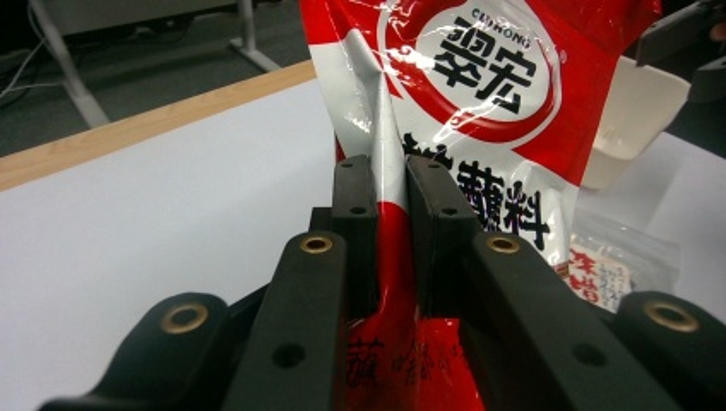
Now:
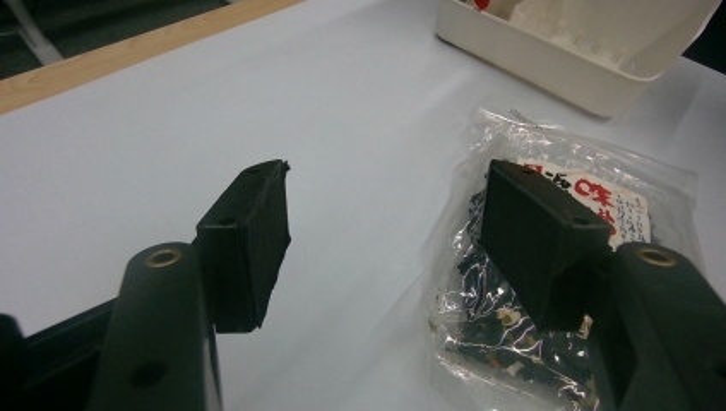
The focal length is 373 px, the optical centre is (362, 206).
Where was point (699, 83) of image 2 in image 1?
[682, 158]
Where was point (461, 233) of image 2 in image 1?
hidden
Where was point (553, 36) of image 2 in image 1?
hidden
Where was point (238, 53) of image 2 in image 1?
[263, 122]
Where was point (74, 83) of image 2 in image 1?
[120, 144]
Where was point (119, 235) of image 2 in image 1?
[149, 284]
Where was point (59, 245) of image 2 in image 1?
[97, 291]
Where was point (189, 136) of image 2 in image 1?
[216, 195]
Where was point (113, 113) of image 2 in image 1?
[152, 173]
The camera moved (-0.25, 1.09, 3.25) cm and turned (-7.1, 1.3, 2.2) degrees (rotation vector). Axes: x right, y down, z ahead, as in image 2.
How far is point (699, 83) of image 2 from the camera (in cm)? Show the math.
In image 1: (682, 158)
Lens distortion: small
Without the rotation = (682, 158) rotated by (7.1, -1.3, -2.2) degrees = (673, 99)
Disparity in x = 673 - 699 = -26 px
Pixels from centre = 673 - 362 = 311 px
Depth = (focal length * move right - pixels from centre * move ahead) / disparity = (373 * (-0.25) - 311 * 3.25) / (-26) = (-93.25 - 1010.75) / (-26) = -1104 / (-26) = 42.5 cm
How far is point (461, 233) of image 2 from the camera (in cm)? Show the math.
In image 1: hidden, so can't triangulate
Depth ≈ 24.4 cm
